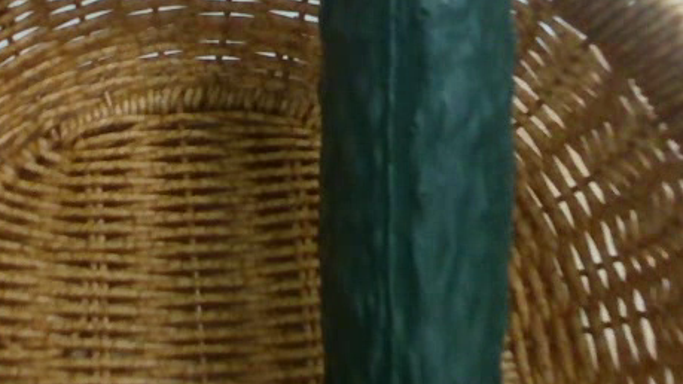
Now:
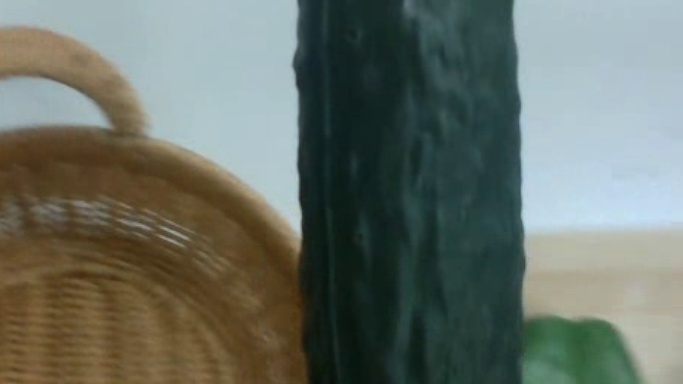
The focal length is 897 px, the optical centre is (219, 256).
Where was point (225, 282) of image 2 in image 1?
hidden
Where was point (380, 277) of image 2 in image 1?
moved
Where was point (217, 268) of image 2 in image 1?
hidden
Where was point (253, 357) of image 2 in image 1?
[536, 239]
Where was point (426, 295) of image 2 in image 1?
moved
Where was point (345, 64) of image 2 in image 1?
moved
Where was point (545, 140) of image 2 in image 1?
out of view
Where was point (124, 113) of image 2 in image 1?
out of view
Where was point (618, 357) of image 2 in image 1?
out of view
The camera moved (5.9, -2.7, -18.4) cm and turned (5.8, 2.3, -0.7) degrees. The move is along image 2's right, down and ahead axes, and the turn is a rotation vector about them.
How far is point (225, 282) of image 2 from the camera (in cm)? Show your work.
Match in image 1: hidden, so can't triangulate
Depth by eye ≈ 43.5 cm
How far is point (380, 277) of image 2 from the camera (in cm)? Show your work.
Match in image 1: it moved, so can't triangulate
Depth by eye ≈ 12.3 cm
